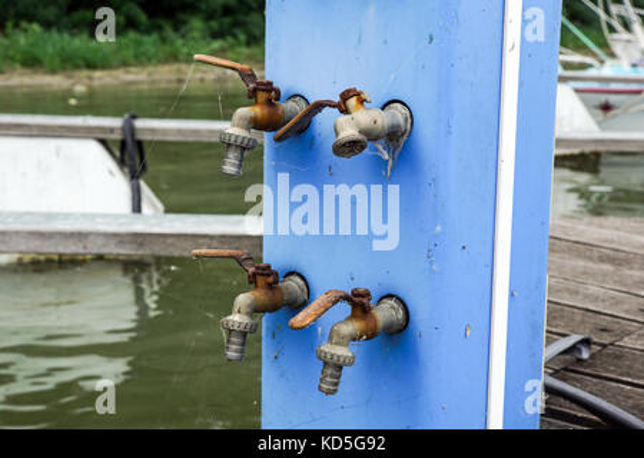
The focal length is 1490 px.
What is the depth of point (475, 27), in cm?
137.2
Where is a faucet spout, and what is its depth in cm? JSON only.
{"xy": [351, 328], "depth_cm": 139.6}
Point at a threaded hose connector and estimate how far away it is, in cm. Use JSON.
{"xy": [332, 365], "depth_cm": 138.7}
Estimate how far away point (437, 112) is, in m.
1.376
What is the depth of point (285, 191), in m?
1.504
